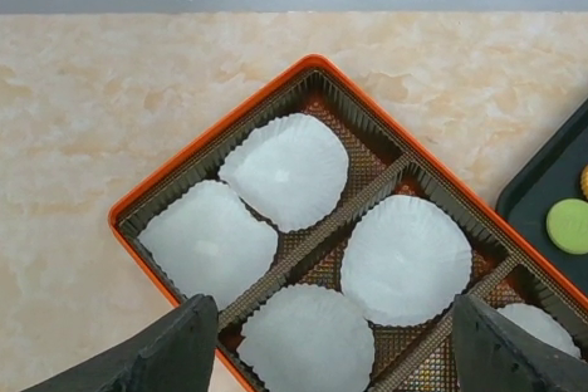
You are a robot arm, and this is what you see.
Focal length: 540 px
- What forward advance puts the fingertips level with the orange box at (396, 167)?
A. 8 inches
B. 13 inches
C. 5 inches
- A
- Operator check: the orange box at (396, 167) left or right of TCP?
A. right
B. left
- A
